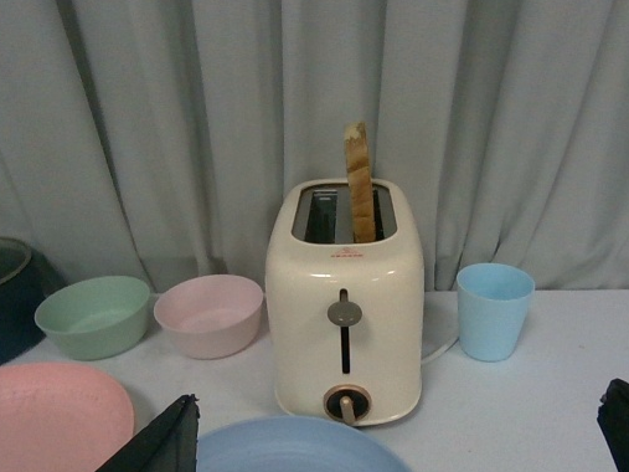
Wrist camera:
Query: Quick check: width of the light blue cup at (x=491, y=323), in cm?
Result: About 6.4 cm.
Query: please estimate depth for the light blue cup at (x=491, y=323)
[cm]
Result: About 47.7 cm.
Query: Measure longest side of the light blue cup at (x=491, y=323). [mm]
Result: About 100 mm.
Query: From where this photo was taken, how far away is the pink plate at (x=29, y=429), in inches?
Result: About 17.3 in.
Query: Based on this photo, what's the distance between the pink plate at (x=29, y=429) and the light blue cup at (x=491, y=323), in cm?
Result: About 43.7 cm.
